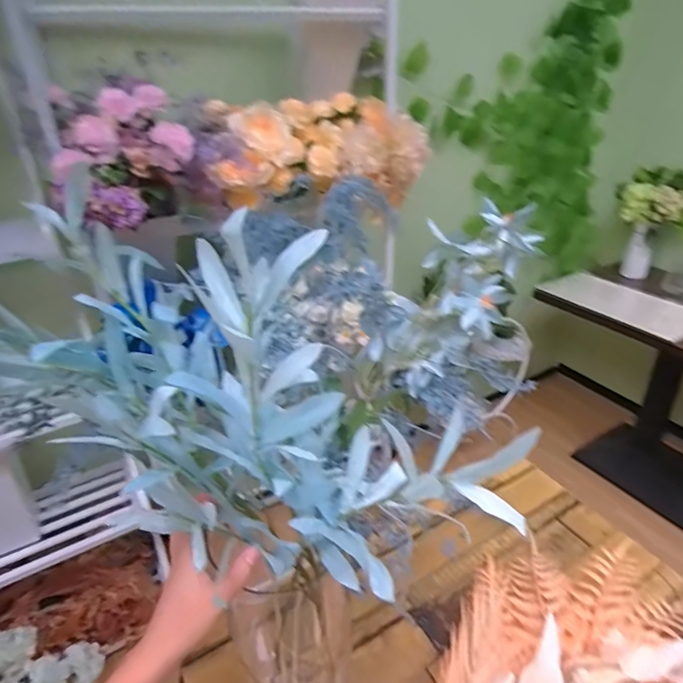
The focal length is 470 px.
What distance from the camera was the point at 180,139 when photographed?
0.762 m

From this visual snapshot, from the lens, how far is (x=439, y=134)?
57.87 inches

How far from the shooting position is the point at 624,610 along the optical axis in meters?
0.708

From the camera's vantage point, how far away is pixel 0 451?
1.010 meters

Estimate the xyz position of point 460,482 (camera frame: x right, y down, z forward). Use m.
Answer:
(0.076, 0.090, 0.301)

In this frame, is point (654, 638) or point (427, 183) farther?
point (427, 183)

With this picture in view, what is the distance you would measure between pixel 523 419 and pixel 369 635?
4.736 feet

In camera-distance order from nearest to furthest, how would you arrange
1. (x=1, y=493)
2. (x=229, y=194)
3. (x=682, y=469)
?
(x=229, y=194) → (x=1, y=493) → (x=682, y=469)

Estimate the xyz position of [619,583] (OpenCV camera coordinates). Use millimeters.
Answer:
(433, 378, 736)

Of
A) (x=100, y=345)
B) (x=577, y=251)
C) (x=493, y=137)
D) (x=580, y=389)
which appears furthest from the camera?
(x=580, y=389)

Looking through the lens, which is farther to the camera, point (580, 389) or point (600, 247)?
point (580, 389)

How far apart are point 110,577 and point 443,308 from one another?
4.416ft

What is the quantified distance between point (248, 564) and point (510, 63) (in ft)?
5.328

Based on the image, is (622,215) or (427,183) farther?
(622,215)

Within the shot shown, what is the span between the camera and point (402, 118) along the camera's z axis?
40.69 inches

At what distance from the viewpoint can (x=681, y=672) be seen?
0.615 metres

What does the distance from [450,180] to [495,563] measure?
1.121 meters

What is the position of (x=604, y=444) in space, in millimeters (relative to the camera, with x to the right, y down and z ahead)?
(1077, 421, 1934)

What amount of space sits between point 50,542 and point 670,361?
2.045m

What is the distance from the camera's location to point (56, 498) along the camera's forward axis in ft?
4.410

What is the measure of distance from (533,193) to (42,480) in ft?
6.155

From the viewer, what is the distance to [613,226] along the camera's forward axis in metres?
1.889

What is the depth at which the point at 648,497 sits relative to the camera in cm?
184.7
